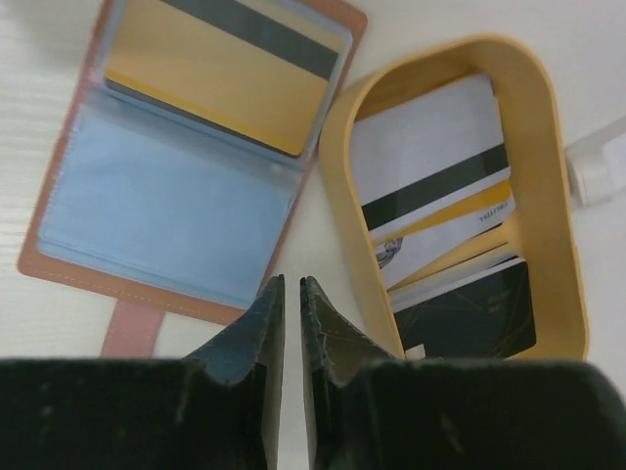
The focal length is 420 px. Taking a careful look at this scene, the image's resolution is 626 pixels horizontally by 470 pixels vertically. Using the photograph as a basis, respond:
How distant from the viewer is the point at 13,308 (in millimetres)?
176

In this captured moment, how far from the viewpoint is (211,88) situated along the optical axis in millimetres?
174

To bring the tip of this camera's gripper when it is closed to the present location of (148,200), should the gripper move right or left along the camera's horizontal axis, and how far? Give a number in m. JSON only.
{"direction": "left", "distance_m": 0.062}

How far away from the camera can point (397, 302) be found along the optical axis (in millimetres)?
215

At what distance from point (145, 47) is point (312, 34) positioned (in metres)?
0.069

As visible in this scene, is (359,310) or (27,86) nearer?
(27,86)

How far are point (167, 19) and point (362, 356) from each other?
5.99 inches

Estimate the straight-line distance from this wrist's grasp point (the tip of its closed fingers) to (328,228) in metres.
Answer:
0.067

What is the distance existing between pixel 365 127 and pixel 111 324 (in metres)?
0.146

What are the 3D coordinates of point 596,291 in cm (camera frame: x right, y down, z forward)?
(18.0, 3.6, 27.5)

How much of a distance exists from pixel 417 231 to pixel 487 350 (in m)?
0.085

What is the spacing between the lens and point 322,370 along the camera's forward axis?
6.9 centimetres

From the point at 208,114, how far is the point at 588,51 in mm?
211

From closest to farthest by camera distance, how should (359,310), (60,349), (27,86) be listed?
(27,86) → (60,349) → (359,310)

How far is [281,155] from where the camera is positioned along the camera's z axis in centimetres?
19.2

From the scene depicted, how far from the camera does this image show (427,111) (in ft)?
0.648

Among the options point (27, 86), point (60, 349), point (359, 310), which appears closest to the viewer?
point (27, 86)

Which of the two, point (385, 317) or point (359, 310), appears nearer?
point (385, 317)

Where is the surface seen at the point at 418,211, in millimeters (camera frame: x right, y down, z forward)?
(50, -12, 206)

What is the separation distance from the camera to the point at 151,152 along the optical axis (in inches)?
6.80

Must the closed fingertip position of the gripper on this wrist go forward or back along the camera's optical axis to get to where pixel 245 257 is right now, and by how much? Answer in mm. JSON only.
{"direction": "forward", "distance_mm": 47}

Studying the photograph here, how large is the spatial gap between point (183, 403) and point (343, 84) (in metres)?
0.187

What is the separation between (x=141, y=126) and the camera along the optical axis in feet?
0.557

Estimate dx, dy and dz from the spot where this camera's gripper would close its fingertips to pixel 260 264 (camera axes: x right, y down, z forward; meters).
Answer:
(-0.017, -0.003, 0.051)

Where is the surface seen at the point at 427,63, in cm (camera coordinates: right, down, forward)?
(4.7, -7.1, 17.6)

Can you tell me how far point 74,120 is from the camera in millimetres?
164

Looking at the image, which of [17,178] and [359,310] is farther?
[359,310]
